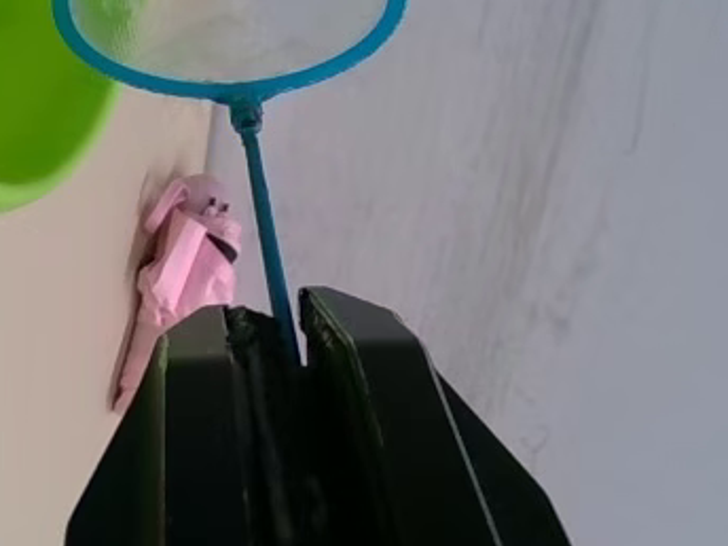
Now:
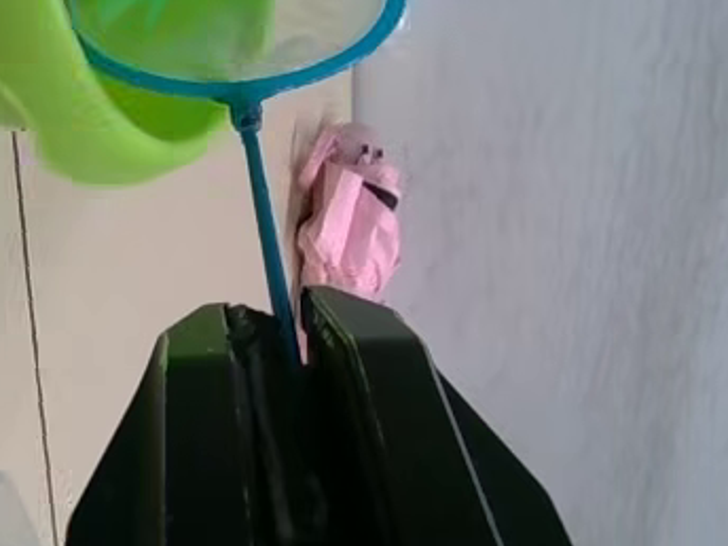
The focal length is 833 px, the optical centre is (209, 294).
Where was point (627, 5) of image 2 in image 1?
[458, 106]
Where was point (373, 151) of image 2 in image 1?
[219, 204]
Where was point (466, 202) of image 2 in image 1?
[300, 264]
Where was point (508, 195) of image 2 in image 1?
[338, 263]
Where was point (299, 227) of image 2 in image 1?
[140, 270]
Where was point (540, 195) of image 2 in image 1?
[366, 267]
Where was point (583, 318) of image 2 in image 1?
hidden
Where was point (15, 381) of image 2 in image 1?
out of view
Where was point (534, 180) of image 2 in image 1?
[362, 253]
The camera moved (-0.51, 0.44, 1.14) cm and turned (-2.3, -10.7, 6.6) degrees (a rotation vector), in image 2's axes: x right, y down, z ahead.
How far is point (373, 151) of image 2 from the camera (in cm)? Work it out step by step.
In image 1: (219, 204)
Lens distortion: small
Corrected for the turn = (219, 204) rotated by (2.3, 10.7, -6.6) degrees = (364, 158)
Shift in x = 364 - 373 = -9 px, too small to triangulate
Estimated depth ≈ 57.1 cm
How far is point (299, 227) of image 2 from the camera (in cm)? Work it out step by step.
In image 1: (140, 270)
Lens distortion: small
Corrected for the turn = (140, 270) rotated by (2.3, 10.7, -6.6) degrees = (291, 236)
Shift in y = 236 - 227 = 9 px, too small to triangulate
Estimated depth ≈ 54.8 cm
